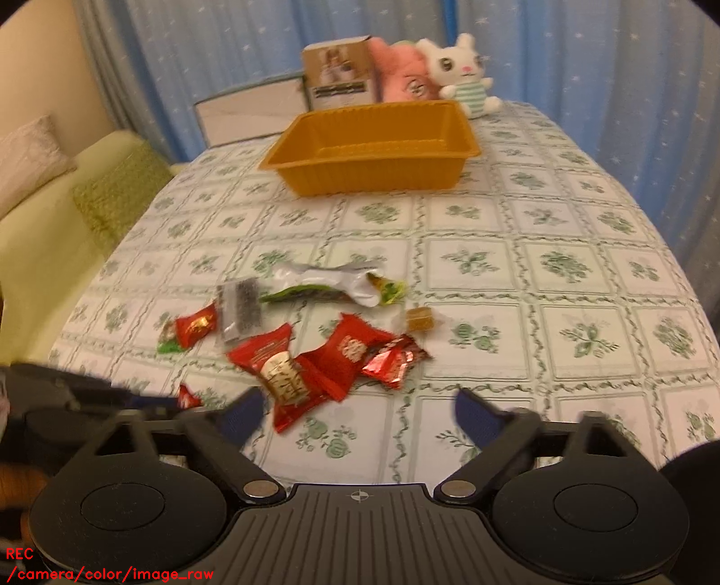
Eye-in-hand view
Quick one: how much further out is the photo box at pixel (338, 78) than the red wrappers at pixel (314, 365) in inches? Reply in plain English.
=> Taking the red wrappers at pixel (314, 365) as the reference, the photo box at pixel (338, 78) is farther away by 12.7 inches.
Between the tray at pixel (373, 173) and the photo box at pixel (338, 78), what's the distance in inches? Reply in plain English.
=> Measured in 3D, the distance from the tray at pixel (373, 173) to the photo box at pixel (338, 78) is 14.2 inches.
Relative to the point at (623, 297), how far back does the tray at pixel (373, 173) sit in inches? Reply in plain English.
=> Measured from the camera, the tray at pixel (373, 173) sits behind the point at (623, 297) by 5.4 inches.
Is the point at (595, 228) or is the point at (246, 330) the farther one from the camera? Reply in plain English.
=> Of the point at (595, 228) and the point at (246, 330), the more distant from the viewpoint is the point at (595, 228).
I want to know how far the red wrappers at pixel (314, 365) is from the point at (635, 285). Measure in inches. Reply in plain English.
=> Going straight from the red wrappers at pixel (314, 365) to the point at (635, 285) covers 12.5 inches.
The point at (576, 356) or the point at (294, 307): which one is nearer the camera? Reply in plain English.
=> Between the point at (576, 356) and the point at (294, 307), the one more in the foreground is the point at (576, 356).
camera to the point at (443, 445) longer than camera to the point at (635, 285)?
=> no
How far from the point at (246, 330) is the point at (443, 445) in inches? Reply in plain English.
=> The distance from the point at (443, 445) to the point at (246, 330) is 7.1 inches.
